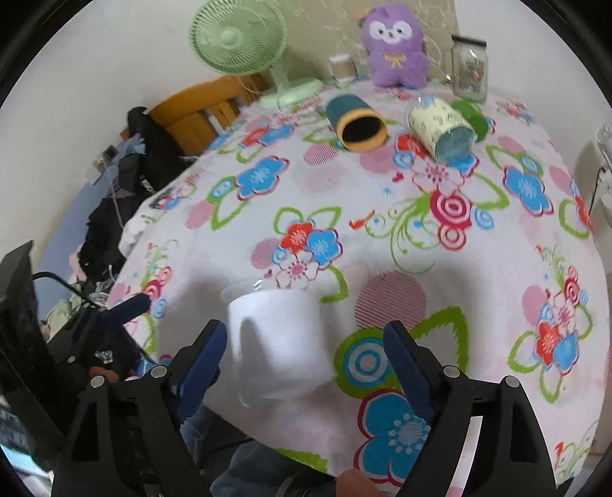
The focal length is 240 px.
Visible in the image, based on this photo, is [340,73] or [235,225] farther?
[340,73]

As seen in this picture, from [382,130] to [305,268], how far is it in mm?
218

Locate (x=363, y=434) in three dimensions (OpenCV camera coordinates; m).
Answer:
(0.043, 0.127, 0.134)

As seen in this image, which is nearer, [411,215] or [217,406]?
[217,406]

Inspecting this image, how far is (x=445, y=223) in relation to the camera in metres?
0.20

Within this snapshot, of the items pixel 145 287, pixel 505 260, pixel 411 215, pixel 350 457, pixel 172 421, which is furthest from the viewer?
pixel 145 287

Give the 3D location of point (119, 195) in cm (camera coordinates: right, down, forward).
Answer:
(-92.4, -32.7, 86.8)

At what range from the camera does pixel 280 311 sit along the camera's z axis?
5.48 inches

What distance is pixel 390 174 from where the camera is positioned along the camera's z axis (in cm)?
25.2

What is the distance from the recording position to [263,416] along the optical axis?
162 mm

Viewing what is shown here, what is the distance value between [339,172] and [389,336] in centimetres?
22.6

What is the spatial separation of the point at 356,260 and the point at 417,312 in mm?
72

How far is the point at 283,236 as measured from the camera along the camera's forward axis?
25.2 cm

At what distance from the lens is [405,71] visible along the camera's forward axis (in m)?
0.33

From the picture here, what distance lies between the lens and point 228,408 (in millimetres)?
173

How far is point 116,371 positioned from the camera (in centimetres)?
53.6

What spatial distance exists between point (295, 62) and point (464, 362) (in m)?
0.73

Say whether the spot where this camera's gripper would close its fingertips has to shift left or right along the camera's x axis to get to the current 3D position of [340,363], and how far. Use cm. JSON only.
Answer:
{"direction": "right", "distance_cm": 2.7}

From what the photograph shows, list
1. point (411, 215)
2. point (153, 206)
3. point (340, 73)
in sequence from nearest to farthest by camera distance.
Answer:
point (411, 215), point (340, 73), point (153, 206)

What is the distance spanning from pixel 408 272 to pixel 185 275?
0.25 metres

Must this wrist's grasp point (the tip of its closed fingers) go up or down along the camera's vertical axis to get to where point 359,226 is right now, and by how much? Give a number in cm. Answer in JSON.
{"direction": "up", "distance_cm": 7.1}

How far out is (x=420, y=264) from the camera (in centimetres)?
18.8

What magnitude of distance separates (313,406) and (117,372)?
78.5 cm

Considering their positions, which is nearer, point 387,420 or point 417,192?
point 387,420

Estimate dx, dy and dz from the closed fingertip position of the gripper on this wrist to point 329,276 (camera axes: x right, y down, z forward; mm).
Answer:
(21, -23, 81)

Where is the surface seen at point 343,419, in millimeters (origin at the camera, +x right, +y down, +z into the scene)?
(29, 118, 145)

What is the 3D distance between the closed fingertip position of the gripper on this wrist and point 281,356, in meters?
0.03
